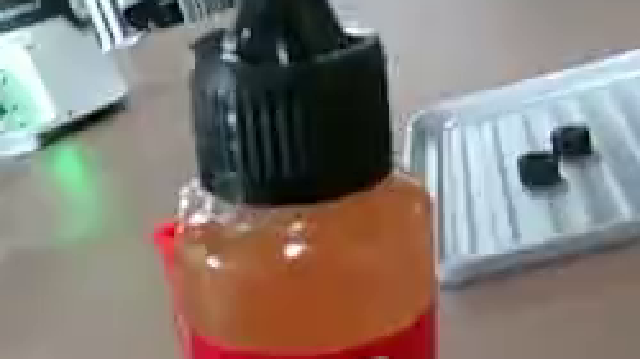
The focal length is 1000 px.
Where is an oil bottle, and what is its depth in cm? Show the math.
Location: (300, 262)
Opposite edges: (173, 284), (434, 277)
Size in the image = sqrt((434 - 173)**2 + (284 - 277)**2) = 261 px
True size ~ 2.9 cm
Depth = focal length * true size / size in the image = 1000 * 2.9 / 261 = 11.1 cm
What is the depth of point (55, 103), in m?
1.016
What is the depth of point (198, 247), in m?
0.108
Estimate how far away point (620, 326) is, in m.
0.365
